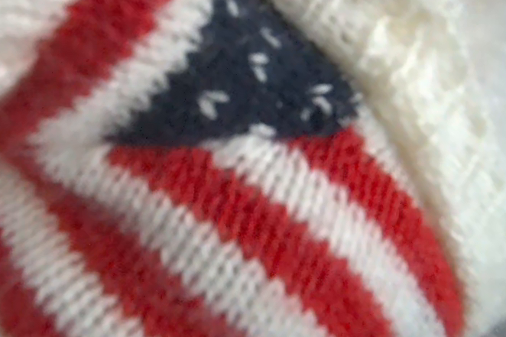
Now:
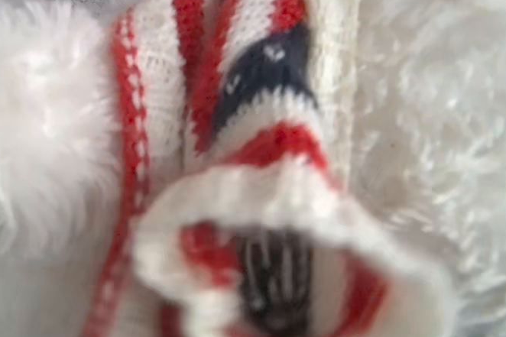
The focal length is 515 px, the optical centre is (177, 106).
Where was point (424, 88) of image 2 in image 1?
moved
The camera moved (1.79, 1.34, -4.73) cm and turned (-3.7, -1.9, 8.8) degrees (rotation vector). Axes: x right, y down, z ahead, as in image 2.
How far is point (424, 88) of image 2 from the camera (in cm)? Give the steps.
In image 1: it moved, so can't triangulate
Depth ≈ 9.1 cm
